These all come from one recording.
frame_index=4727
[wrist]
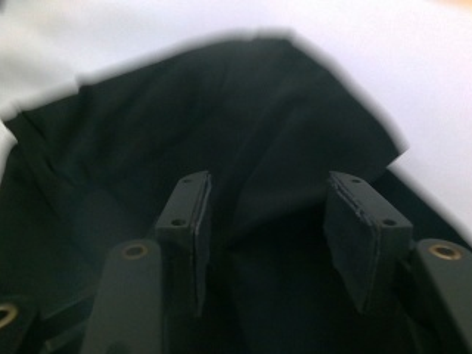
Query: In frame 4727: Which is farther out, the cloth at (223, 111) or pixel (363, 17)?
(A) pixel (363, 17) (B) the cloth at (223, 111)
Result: A
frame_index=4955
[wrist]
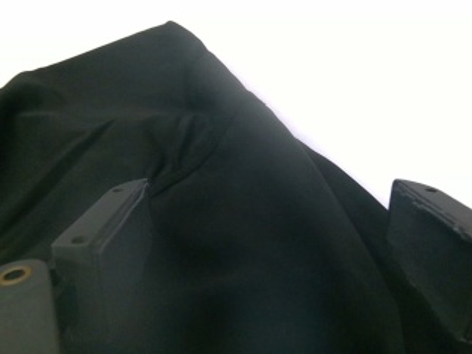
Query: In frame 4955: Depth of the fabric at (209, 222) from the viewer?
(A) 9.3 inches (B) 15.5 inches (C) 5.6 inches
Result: C
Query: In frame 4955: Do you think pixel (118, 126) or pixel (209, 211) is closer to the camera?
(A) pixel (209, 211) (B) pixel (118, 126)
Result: A
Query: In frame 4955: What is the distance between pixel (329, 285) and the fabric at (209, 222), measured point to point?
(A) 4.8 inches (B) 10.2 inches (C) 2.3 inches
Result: C
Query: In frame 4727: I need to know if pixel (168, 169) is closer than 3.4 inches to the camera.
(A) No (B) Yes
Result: A
